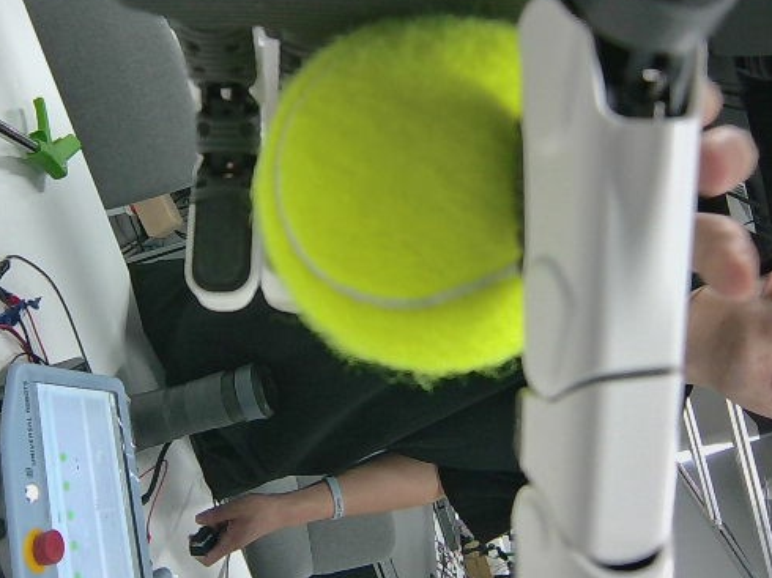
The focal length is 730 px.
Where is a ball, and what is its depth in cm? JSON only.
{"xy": [393, 197], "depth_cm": 10.6}
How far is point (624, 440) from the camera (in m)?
0.09
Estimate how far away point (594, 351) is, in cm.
8.3
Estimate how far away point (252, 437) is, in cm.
107.3
